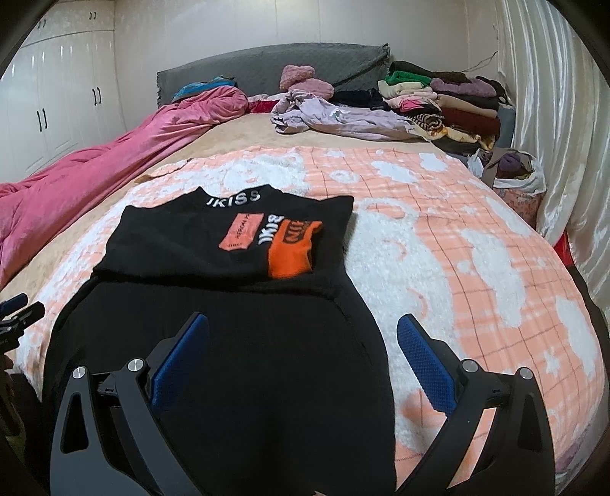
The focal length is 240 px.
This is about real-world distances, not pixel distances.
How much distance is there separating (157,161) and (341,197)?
79.6cm

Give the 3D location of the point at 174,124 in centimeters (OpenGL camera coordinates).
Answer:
(-58.9, 58.0, -84.2)

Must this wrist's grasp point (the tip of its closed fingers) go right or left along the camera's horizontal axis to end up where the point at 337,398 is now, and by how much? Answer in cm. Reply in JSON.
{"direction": "right", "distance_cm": 2.5}

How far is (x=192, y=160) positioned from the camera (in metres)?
0.663

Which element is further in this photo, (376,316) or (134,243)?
(134,243)

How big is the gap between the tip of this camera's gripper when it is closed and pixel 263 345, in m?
0.080

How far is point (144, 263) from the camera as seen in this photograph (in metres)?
0.249

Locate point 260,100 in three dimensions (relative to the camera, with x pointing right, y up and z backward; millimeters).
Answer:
(-316, 1130, -1474)

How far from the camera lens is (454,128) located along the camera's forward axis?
1.218 metres

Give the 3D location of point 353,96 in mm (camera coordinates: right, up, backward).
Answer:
(393, 1195, -1490)

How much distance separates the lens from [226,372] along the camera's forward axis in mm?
166

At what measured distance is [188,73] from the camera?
151.9 centimetres

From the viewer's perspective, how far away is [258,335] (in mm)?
194

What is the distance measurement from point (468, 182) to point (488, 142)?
1342 mm

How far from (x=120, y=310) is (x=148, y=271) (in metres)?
0.062

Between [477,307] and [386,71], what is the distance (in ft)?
6.899

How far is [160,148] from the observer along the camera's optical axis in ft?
2.472

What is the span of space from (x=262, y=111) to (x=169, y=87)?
3.764 feet

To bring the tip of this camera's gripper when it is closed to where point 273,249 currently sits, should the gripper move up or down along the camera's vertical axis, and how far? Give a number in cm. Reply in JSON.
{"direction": "up", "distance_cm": 3.8}

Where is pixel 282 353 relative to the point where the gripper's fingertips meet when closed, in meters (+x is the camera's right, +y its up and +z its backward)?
(-0.018, -0.048, -0.050)

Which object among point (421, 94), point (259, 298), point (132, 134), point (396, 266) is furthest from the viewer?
point (421, 94)

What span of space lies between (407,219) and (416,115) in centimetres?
139.2

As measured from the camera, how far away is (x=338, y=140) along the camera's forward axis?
28.58 inches

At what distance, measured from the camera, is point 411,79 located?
3.945ft

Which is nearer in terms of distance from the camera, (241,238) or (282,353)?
(282,353)

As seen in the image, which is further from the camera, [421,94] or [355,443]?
[421,94]

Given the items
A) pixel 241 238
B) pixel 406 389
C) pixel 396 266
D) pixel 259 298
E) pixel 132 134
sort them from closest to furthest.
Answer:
pixel 406 389 → pixel 259 298 → pixel 396 266 → pixel 241 238 → pixel 132 134
